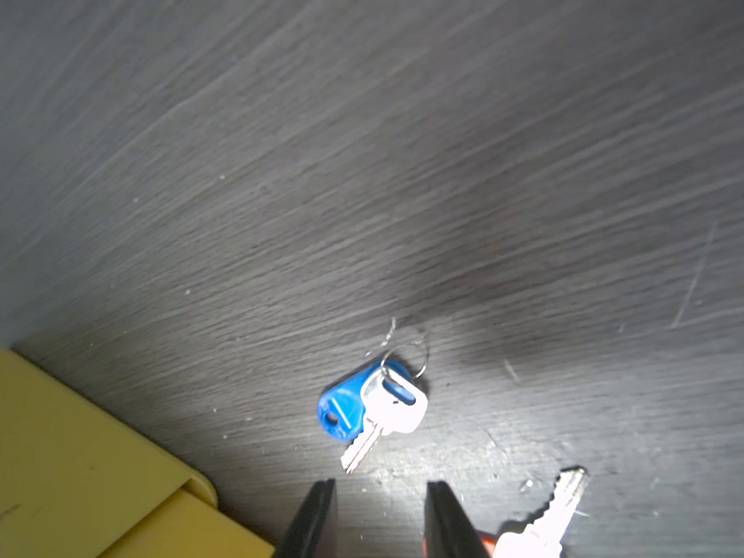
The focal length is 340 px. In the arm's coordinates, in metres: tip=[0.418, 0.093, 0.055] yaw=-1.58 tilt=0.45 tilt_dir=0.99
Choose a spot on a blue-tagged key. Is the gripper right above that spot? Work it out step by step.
Blue-tagged key: at (339, 405)
Spot straight below the gripper: (430, 419)
Error right in the image ≈ -0.039 m
Error up in the image ≈ -0.001 m
Image right, in the arm's axes = (cos(yaw), sin(yaw)) = (cos(-1.58), sin(-1.58)) = (-0.009, -1.000)
Image up, in the arm's axes = (-sin(yaw), cos(yaw)) = (1.000, -0.009)
Move = error right × image right + error up × image up = -0.039 × (-0.009, -1.000) + (-0.001) × (1.000, -0.009) = (-0.001, 0.039) m
New position = tip + move = (0.418, 0.093) + (-0.001, 0.039) = (0.417, 0.132) m
Distance to move = √((-0.001)² + 0.039²) = 0.039 m
Lined up (within 0.02 m)? 0.039 ≥ 0.02, so no
